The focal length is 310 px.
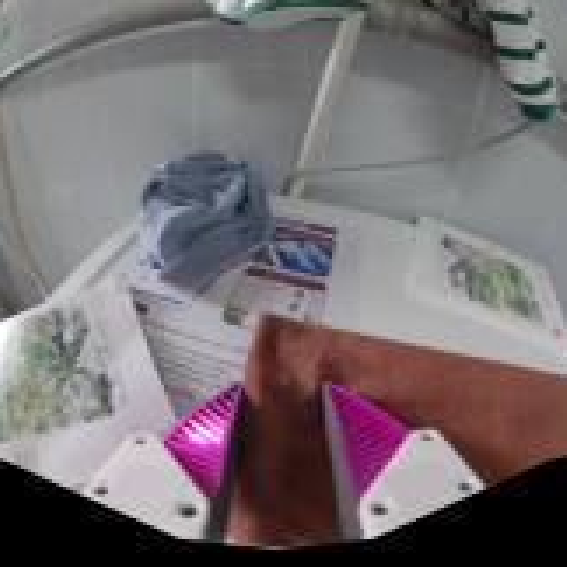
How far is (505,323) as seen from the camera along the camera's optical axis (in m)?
0.260

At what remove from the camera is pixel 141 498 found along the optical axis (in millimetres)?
63

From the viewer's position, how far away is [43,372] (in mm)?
166

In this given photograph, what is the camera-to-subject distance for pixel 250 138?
16.00 inches

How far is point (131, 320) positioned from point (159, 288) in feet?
0.166

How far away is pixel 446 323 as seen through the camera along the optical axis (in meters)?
0.265

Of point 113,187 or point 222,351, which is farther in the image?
point 113,187

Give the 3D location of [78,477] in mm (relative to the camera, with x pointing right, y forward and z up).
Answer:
(-121, 121, -119)

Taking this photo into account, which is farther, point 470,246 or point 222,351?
point 470,246

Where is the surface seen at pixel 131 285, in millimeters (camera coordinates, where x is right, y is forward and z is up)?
(-143, 264, -3)

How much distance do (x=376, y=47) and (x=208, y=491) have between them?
1.424ft

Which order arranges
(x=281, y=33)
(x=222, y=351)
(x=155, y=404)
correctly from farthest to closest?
(x=281, y=33), (x=222, y=351), (x=155, y=404)

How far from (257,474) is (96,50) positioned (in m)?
0.630

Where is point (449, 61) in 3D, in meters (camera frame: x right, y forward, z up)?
(0.214, 0.263, 0.278)

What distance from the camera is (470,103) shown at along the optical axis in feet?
0.954

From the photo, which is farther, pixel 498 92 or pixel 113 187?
pixel 113 187

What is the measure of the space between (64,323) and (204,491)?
207mm

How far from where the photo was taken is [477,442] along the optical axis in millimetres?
154

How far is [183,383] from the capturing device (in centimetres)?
19.8

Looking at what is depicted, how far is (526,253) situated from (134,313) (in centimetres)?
55.8

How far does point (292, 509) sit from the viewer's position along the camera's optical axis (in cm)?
12.4

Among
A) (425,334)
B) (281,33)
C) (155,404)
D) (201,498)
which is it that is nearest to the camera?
(201,498)

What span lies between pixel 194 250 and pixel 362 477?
23.7 cm
